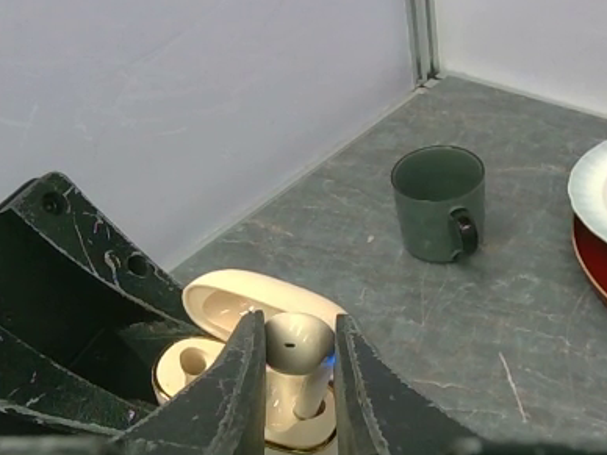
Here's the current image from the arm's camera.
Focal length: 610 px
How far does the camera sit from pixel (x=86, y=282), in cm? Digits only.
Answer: 19.2
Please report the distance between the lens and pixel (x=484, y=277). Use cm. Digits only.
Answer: 59.6
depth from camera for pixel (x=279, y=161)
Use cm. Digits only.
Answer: 85.0
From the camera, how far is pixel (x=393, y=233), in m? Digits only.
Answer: 0.671
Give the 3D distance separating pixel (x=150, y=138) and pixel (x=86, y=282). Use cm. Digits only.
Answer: 53.8
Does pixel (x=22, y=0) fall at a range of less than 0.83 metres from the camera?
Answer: Yes.
